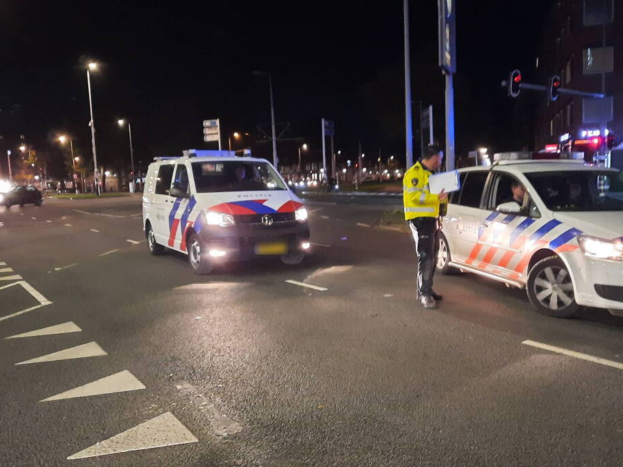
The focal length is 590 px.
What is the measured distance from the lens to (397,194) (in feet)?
135

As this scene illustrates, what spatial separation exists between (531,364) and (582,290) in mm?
1390

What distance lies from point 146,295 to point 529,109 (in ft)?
248

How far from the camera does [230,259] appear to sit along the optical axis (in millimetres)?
8914

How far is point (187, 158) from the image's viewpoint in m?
10.2

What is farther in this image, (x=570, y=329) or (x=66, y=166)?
(x=66, y=166)

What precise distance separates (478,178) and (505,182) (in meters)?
0.57

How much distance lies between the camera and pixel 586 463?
319cm

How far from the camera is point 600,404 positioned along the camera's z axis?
396 centimetres

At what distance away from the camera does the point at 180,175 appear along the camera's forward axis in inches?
401

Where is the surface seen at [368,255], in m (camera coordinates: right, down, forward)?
(1.10, 0.42, 11.19)

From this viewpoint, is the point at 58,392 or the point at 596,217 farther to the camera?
the point at 596,217

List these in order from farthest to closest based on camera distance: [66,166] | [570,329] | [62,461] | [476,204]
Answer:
[66,166] > [476,204] > [570,329] > [62,461]

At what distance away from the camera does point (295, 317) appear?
6.54m

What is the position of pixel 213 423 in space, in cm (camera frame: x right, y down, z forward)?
(-64, 125, 387)

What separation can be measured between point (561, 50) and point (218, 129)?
30.1m

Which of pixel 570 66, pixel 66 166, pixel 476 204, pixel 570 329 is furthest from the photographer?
pixel 66 166

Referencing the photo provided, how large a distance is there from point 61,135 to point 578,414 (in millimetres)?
73878

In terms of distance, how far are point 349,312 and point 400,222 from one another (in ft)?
34.1

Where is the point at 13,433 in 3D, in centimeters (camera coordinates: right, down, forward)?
(-190, 128, 379)

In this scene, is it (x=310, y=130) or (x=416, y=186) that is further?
(x=310, y=130)

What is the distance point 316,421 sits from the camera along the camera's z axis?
12.6ft

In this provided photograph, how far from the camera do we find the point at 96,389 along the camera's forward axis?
14.9 ft
